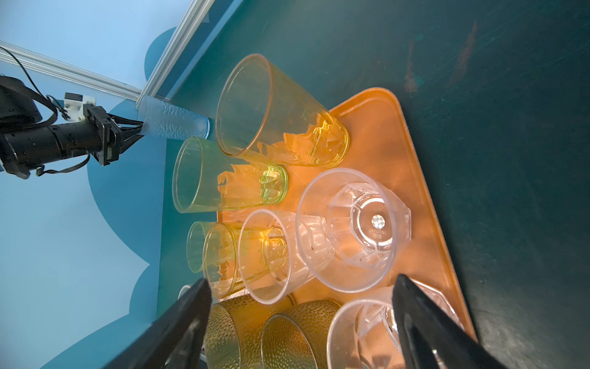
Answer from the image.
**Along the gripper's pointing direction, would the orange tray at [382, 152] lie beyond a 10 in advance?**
nope

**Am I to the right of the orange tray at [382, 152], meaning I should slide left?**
nope

